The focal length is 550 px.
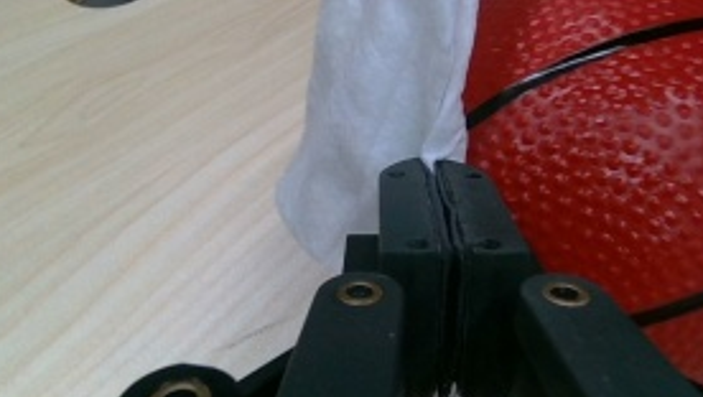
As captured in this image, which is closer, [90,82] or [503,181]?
[503,181]

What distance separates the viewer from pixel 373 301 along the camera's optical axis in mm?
70

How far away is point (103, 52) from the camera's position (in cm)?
28.6

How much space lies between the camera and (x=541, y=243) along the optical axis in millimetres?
100

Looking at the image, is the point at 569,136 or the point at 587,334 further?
the point at 569,136

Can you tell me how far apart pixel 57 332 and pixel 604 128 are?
0.18m

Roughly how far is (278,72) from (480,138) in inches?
7.53

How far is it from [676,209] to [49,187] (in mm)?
226

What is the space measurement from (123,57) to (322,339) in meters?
0.26

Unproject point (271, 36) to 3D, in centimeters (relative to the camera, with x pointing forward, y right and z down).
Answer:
(29.8, -4.3, -8.7)

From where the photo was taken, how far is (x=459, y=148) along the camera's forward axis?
10.7cm

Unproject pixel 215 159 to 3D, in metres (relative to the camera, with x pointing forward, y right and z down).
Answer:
(0.243, -0.058, -0.017)

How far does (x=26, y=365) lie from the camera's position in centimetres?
18.6

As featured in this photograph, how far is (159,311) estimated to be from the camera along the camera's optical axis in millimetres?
198

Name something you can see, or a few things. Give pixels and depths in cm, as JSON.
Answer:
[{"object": "white wipe", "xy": [393, 39], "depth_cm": 10.0}]

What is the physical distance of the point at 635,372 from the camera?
0.177 feet

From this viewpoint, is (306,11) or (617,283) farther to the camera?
(306,11)

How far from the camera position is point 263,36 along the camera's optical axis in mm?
298
